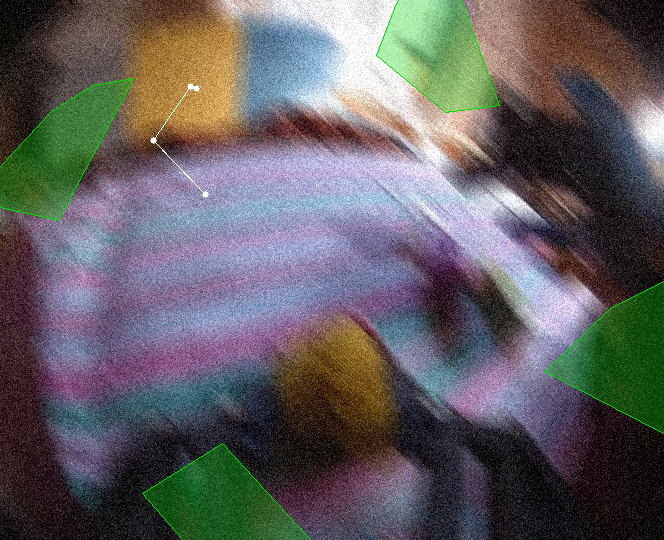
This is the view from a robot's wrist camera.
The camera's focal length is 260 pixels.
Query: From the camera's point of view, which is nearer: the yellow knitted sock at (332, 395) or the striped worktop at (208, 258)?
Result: The yellow knitted sock
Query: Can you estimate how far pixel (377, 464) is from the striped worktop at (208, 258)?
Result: 0.16 meters
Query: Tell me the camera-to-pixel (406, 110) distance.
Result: 1.08 meters
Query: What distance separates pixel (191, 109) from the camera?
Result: 0.56 meters
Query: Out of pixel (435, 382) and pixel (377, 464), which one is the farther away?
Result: Pixel (435, 382)
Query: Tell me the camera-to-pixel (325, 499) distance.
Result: 0.08 meters
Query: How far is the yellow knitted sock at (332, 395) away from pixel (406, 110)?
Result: 1.48 meters
